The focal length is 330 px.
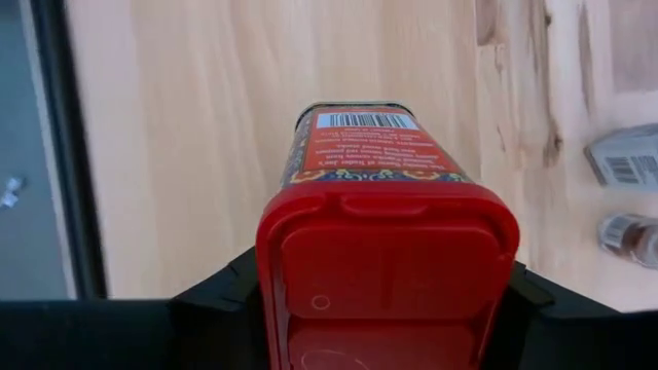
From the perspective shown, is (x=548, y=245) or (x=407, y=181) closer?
(x=407, y=181)

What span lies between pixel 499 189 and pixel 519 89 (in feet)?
0.299

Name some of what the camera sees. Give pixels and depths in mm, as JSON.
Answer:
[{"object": "red square tin", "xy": [386, 236], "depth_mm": 56}]

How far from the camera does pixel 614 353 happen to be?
0.044 m

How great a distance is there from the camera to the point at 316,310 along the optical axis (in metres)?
0.063

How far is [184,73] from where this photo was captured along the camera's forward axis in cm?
31.8

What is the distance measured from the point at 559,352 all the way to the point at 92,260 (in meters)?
0.397

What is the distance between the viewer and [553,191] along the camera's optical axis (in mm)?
299

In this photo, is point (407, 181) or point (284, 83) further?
point (284, 83)

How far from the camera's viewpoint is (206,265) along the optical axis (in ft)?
1.068

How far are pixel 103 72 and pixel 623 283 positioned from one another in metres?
0.523

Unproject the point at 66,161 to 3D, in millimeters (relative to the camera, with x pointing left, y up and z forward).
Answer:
(257, 26, 318)

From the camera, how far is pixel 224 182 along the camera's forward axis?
1.053ft

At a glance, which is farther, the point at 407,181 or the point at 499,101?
the point at 499,101

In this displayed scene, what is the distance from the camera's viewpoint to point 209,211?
12.72 inches

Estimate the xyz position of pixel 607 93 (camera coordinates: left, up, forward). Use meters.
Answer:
(-0.243, 0.084, 0.291)

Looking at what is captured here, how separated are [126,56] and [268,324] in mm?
347

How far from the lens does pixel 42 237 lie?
1.225 ft
